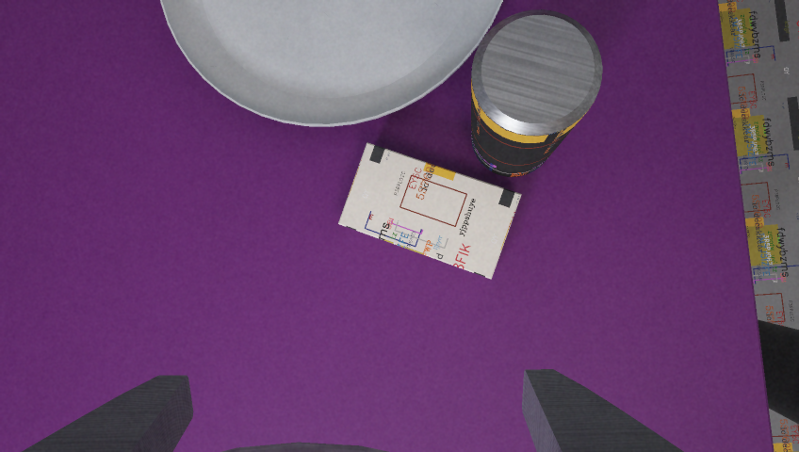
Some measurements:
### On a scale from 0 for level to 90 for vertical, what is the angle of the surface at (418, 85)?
24 deg

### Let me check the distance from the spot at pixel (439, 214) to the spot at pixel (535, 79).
12.9 centimeters

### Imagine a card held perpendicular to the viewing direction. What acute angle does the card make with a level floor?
8 deg

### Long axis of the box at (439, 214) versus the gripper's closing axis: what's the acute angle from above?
21 deg

